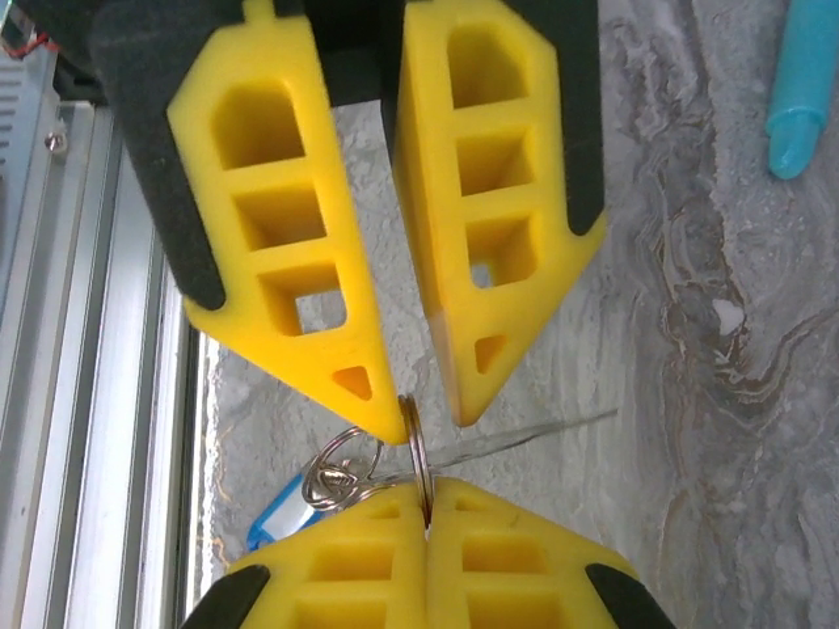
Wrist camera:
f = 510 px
**Question:** Gripper needs to face the teal pen at 800,108. What's the shift across and up/down?
A) 23.3 centimetres right; 5.4 centimetres up B) 23.3 centimetres right; 5.4 centimetres down C) 23.3 centimetres left; 5.4 centimetres up D) 23.3 centimetres left; 5.4 centimetres down
**Answer:** A

**Question:** For this image, determine the depth of the teal pen at 800,108.
A) 10.3 centimetres B) 17.9 centimetres C) 5.9 centimetres D) 31.2 centimetres
**Answer:** D

